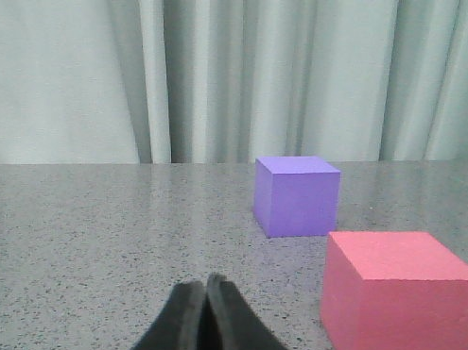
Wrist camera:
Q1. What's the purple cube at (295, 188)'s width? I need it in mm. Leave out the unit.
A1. 79

